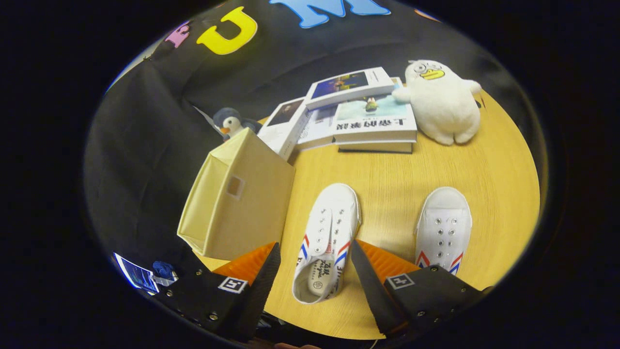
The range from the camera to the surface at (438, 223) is 15.5 centimeters.
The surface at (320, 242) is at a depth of 22.0 centimeters.
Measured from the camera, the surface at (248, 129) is 28.1 centimeters away.
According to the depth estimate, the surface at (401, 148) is 27.5 centimeters from the camera.
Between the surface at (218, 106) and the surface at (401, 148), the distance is 107.8 centimeters.
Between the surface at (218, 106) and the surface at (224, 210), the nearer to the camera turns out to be the surface at (224, 210).
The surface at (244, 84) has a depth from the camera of 61.2 centimeters.
